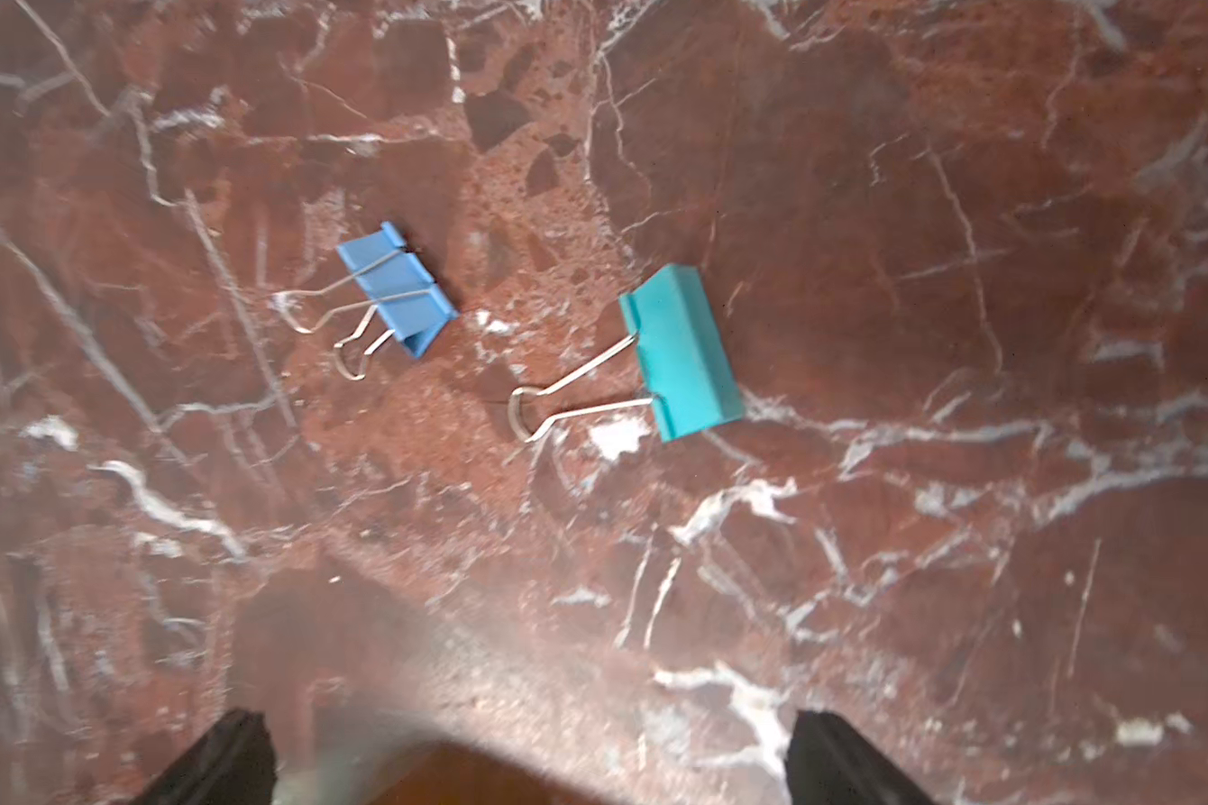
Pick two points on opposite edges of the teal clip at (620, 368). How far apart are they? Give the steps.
True size ≈ 8.3 cm
Endpoints: (508, 407), (718, 336)
Size in the image = sqrt((718 - 508)^2 + (407 - 336)^2) = 222 px
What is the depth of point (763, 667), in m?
0.198
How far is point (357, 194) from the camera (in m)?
0.275
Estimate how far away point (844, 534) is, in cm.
19.0
